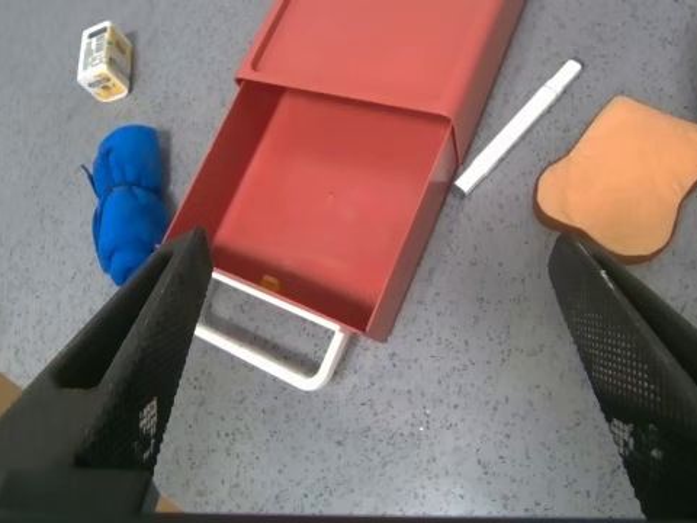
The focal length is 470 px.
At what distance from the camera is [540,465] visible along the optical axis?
0.316 meters

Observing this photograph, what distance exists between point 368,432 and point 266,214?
0.704ft

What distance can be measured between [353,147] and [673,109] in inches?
10.07

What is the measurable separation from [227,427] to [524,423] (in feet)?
0.767

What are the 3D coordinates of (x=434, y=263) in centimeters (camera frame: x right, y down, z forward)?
(7.0, 0.2, 38.1)

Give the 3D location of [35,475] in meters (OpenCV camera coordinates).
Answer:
(-0.042, 0.029, 0.062)

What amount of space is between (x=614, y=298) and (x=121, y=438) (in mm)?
96

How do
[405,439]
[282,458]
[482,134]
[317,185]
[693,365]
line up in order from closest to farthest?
[693,365] < [405,439] < [282,458] < [482,134] < [317,185]

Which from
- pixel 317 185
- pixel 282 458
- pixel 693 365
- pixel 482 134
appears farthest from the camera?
pixel 317 185

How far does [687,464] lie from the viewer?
0.242 feet

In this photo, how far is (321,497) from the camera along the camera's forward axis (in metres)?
0.350

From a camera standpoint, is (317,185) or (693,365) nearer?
(693,365)

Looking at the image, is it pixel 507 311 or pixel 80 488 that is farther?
pixel 507 311

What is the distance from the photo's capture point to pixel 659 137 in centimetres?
33.9

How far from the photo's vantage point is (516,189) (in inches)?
15.01

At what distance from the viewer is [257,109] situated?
0.439 m

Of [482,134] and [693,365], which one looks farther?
[482,134]

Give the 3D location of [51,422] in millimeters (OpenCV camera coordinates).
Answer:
(-45, 24, 70)

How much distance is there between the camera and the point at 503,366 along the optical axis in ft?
1.124

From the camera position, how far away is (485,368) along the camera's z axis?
345 mm

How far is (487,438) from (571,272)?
0.251 m

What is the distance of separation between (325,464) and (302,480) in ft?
0.073

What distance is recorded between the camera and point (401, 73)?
1.175ft
